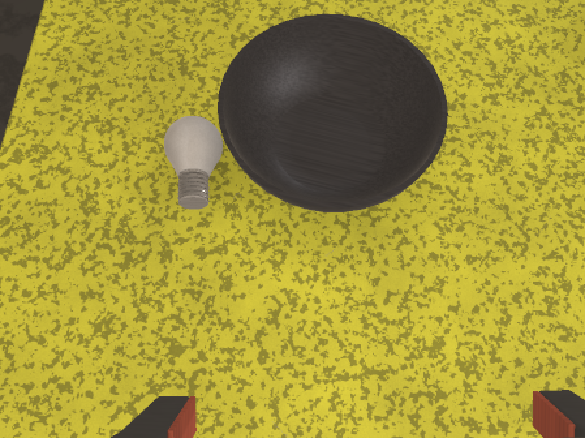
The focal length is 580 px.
With the gripper as reference, the bulb sits to the left.
Ignoring sideways offset, the bulb is ahead of the fingertips along the gripper's pointing direction by 16.8cm.
The off-center distance of the bowl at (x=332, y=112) from the gripper centerline is 0.5cm left.
To be level with the bowl, the gripper must still advance 21.3cm.
Relative to the jaws, the side-to-side position of the spot at (x=209, y=312) is 7.3cm left.
Only counting the approach direction, the spot at (x=209, y=312) is forward of the fingertip plane by 15.7cm.
